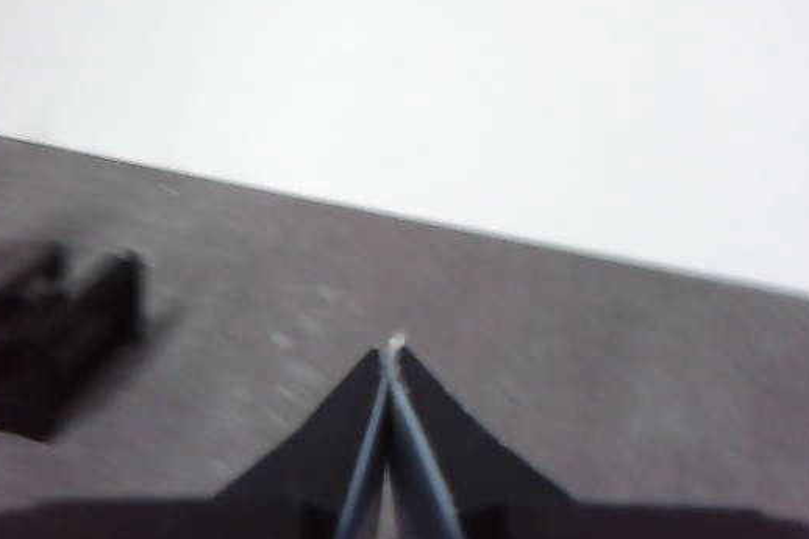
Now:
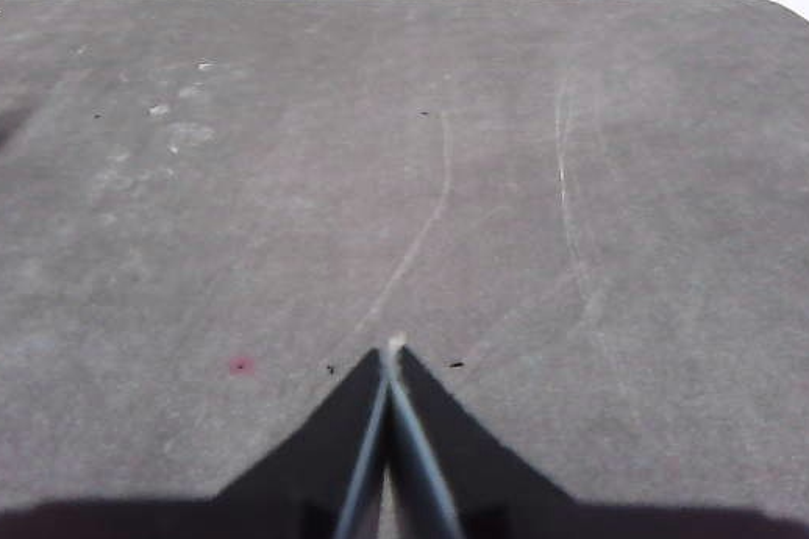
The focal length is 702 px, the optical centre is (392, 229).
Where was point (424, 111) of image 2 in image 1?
[513, 398]
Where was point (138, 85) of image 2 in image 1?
[271, 307]
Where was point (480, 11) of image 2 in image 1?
[582, 275]
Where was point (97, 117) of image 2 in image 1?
[232, 341]
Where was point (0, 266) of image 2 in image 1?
hidden
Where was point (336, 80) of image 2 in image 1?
[440, 338]
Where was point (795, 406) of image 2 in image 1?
out of view
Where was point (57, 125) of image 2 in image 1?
[199, 343]
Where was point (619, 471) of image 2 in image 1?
out of view
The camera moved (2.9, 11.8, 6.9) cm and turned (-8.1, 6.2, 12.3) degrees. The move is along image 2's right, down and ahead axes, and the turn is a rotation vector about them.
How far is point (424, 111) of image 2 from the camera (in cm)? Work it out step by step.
Same point in image 1: (513, 398)
Lens distortion: small
Without the rotation = (513, 398) rotated by (8.1, -6.2, -12.3) degrees = (456, 274)
Parallax in y = 274 - 111 = 163 px
Pixels from centre = 274 - 229 = 45 px
Depth = (focal length * move down - pixels from centre * move ahead) / parallax = (702 * 11.8 - 45 * 6.9) / 163 = (8283.6 - 310.5) / 163 = 7973.1 / 163 = 48.9 cm
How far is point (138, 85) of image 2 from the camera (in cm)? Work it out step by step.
Same point in image 1: (271, 307)
Lens distortion: small
Without the rotation = (271, 307) rotated by (8.1, -6.2, -12.3) degrees = (202, 241)
Parallax in y = 241 - 85 = 156 px
Pixels from centre = 241 - 229 = 12 px
Depth = (focal length * move down - pixels from centre * move ahead) / parallax = (702 * 11.8 - 12 * 6.9) / 156 = (8283.6 - 82.8) / 156 = 8200.8 / 156 = 52.6 cm
